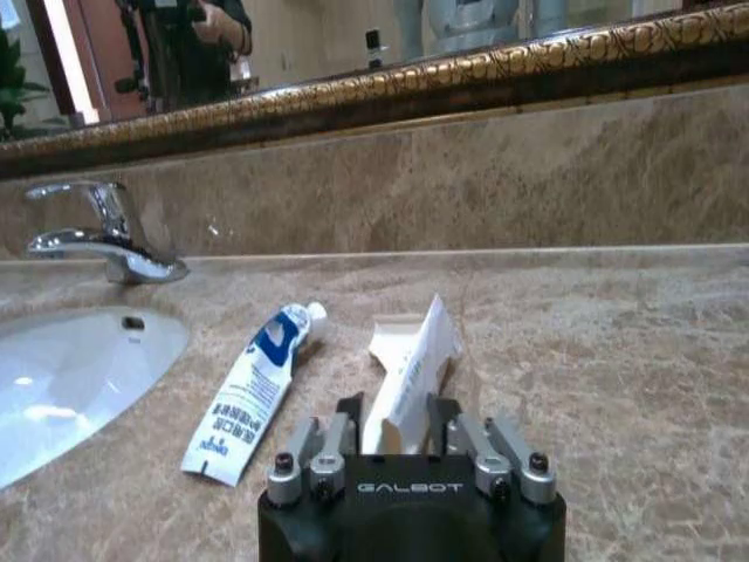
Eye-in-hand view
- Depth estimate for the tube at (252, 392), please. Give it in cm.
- 27.8 cm
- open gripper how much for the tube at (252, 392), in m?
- 0.042 m
